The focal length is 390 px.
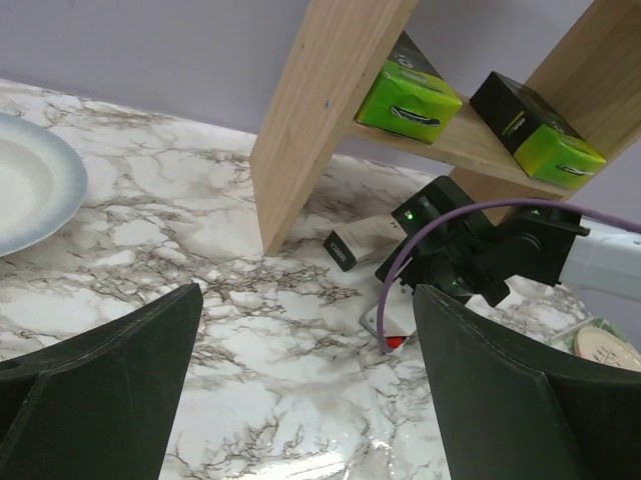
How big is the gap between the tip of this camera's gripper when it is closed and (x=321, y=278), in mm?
385

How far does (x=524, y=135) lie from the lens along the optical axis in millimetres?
517

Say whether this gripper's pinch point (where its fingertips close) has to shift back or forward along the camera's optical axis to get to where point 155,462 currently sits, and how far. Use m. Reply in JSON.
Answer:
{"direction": "back", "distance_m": 0.038}

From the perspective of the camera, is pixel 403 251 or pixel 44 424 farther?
pixel 403 251

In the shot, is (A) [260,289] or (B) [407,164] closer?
(A) [260,289]

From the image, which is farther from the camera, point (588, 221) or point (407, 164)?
point (407, 164)

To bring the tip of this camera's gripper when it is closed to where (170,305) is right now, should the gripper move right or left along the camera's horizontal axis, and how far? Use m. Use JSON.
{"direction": "left", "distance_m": 0.041}

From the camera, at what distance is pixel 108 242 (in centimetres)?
42.8

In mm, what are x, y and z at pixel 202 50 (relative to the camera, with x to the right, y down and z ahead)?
(-174, -281, 562)

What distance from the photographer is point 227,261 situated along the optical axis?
483 mm

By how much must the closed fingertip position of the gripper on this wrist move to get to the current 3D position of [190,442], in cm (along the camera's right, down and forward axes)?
(-10.9, 15.4, 19.0)

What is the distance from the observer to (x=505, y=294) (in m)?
0.404

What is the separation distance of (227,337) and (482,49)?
25.40 inches

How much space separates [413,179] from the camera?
0.837 m

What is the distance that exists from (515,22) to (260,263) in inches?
23.49

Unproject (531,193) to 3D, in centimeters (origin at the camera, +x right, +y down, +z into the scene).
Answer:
(31.9, -7.9, 59.8)

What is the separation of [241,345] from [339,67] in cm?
30.2

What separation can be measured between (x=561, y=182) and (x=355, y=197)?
315 millimetres

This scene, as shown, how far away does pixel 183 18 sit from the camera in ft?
1.714

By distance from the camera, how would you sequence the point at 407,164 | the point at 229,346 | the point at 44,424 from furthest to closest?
the point at 407,164, the point at 229,346, the point at 44,424

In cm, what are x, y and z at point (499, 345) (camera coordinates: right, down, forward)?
(4.0, 2.3, 8.8)

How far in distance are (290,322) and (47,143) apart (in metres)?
0.339

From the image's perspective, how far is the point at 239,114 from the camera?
0.660 m

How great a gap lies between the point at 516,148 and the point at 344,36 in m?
0.291

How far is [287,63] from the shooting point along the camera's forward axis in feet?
1.698

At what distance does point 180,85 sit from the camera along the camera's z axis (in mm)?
595

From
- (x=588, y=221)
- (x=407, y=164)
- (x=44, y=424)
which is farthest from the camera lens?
(x=407, y=164)
